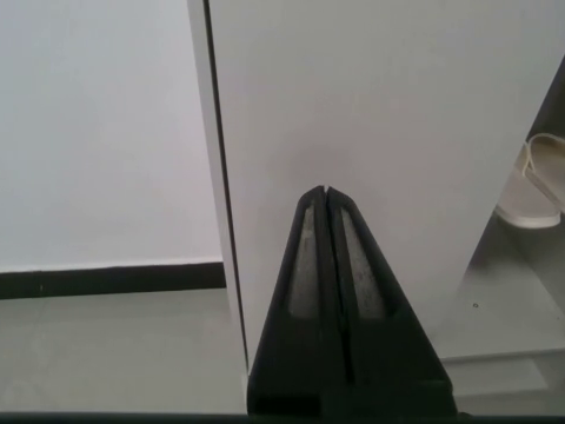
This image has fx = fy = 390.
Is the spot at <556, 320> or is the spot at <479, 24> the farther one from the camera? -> spot at <556, 320>
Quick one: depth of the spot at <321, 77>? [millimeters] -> 257
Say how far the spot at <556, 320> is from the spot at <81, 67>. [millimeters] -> 804
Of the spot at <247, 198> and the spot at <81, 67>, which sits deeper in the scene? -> spot at <81, 67>
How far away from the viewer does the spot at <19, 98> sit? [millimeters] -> 551
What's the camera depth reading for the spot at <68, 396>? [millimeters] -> 656
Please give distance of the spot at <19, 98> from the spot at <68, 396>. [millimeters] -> 487
